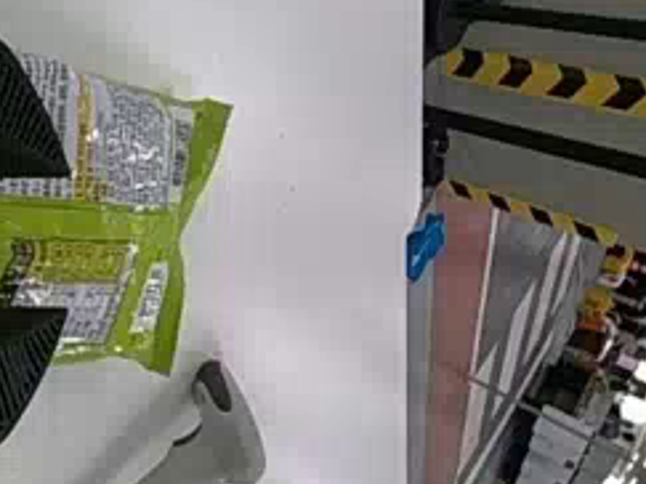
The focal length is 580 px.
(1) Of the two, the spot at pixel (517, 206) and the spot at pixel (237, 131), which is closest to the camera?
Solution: The spot at pixel (237, 131).
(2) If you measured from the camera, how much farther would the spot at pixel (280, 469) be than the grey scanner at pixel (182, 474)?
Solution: 36.6 cm.
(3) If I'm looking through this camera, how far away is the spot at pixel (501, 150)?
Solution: 256.1 cm.
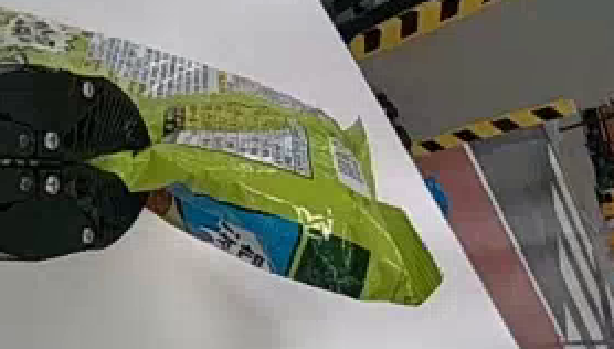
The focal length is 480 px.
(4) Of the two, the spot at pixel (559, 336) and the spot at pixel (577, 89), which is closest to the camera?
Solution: The spot at pixel (577, 89).
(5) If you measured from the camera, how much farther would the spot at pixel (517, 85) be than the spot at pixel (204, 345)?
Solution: 179.5 cm.
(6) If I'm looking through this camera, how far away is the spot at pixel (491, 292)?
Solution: 314.5 cm.
